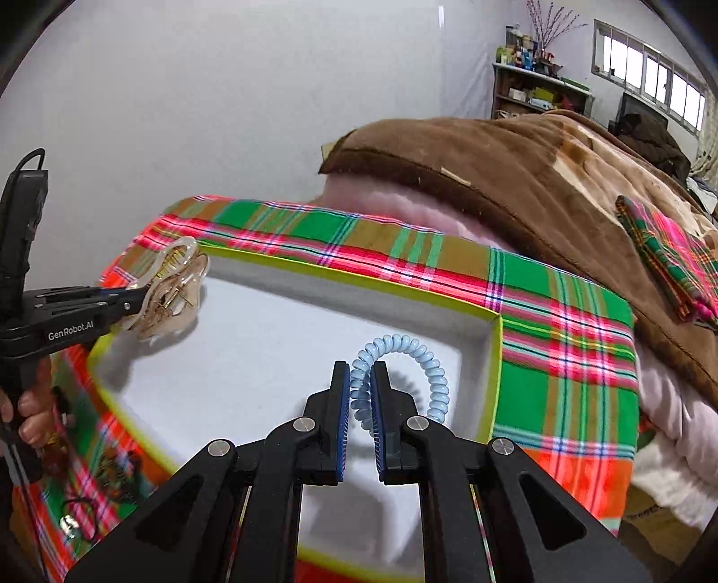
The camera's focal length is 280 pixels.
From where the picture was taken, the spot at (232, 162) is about 0.760 m away.
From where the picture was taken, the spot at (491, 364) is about 0.133 m away.
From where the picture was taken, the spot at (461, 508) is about 0.043 m away.
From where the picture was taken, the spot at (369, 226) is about 0.253 m away.
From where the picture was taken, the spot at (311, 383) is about 0.162 m away.
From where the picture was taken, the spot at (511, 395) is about 0.144 m away.
